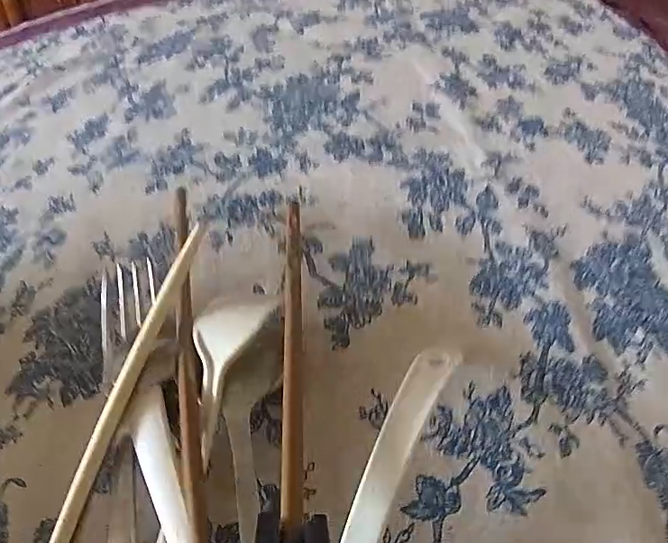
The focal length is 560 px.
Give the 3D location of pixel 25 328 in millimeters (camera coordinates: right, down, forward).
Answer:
(-132, 19, 213)

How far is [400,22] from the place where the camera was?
16.80 inches

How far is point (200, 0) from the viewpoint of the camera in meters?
0.517

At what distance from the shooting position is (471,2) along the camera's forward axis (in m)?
0.472

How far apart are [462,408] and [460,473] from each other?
0.024m

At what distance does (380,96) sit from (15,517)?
0.959ft

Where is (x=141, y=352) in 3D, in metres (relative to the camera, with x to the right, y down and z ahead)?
(-0.063, 0.025, 0.172)

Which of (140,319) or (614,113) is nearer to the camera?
(140,319)

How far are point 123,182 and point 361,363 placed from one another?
0.172m

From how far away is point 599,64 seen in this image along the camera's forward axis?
14.93 inches

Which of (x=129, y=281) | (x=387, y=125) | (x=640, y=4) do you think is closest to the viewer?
(x=129, y=281)

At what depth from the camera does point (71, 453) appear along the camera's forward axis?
0.169 metres

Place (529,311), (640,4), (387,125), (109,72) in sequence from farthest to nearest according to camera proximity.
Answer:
1. (640,4)
2. (109,72)
3. (387,125)
4. (529,311)

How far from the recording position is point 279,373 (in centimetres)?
17.5

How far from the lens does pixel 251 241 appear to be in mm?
239

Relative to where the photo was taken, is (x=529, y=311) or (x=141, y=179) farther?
(x=141, y=179)

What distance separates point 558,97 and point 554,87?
0.017m

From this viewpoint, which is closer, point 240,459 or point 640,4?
point 240,459

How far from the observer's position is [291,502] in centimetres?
11.5

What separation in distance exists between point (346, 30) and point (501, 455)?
358 mm

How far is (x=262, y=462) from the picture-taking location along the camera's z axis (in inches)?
6.48

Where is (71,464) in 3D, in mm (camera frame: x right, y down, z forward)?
(-90, 63, 166)

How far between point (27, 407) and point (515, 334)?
186mm
